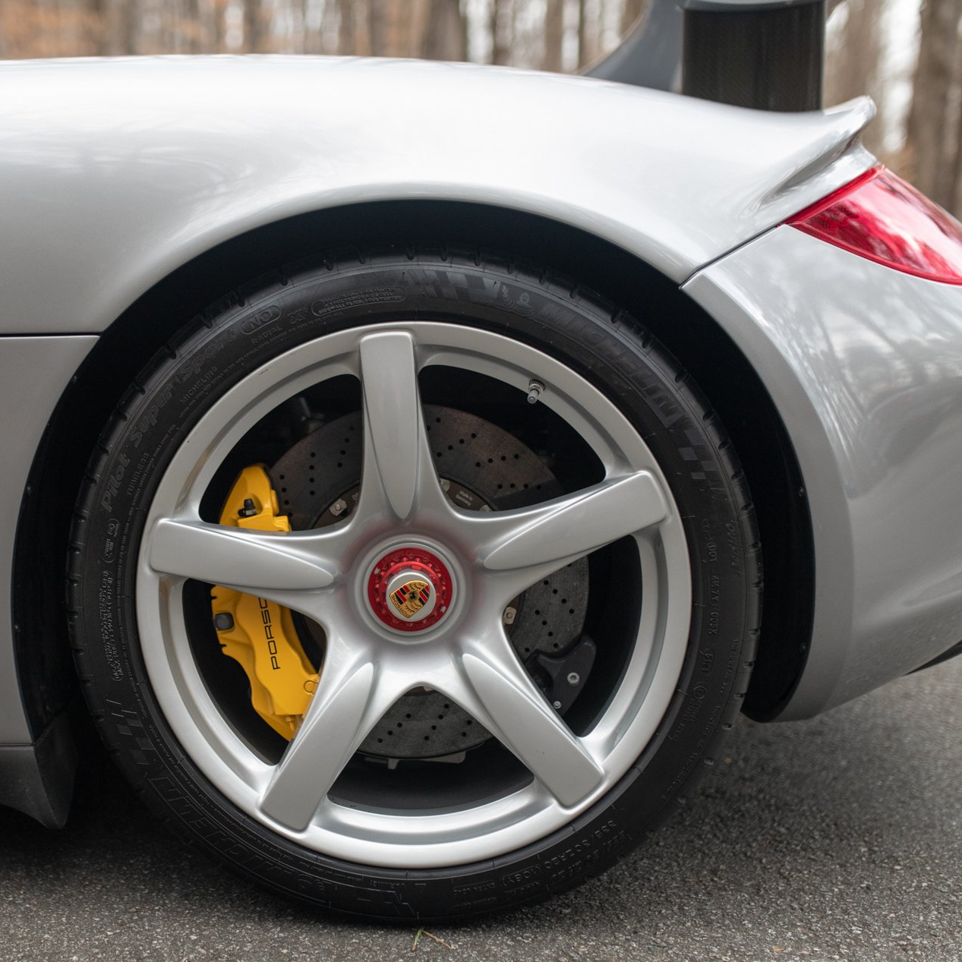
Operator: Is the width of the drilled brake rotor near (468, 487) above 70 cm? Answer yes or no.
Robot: no
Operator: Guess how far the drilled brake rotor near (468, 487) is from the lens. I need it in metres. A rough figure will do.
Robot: ~1.58 m
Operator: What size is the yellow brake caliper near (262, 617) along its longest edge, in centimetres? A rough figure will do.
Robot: ~29 cm
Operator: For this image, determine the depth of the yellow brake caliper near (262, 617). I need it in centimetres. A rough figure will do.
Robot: ~158 cm
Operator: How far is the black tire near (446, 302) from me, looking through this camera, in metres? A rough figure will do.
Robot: ~1.43 m
